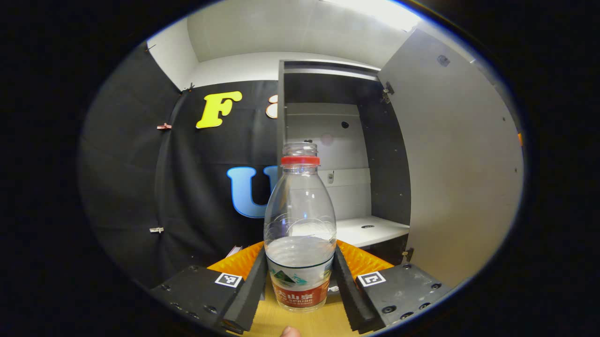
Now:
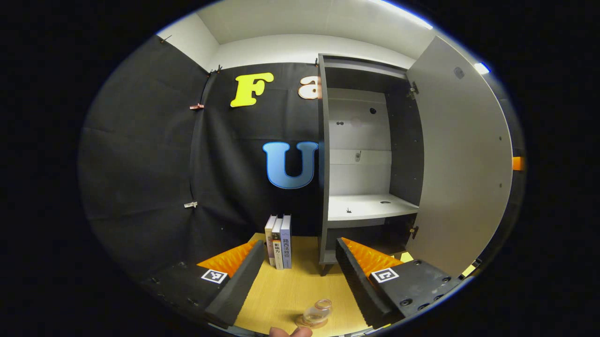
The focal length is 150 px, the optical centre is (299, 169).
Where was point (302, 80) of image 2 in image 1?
[270, 99]
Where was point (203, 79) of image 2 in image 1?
[174, 97]
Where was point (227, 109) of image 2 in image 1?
[193, 131]
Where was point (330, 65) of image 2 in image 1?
[292, 71]
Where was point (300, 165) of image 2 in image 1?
[268, 192]
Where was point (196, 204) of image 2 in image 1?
[161, 230]
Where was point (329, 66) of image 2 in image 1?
[290, 72]
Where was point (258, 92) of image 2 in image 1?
[224, 112]
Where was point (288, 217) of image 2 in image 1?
hidden
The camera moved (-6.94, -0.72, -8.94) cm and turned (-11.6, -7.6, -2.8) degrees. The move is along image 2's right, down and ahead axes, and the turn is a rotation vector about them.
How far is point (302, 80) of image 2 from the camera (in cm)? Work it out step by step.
Match in image 1: (270, 99)
Lens distortion: too large to triangulate
Depth: about 85.1 cm
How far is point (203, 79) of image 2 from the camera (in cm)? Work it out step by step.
Match in image 1: (174, 97)
Lens distortion: too large to triangulate
Depth: about 75.8 cm
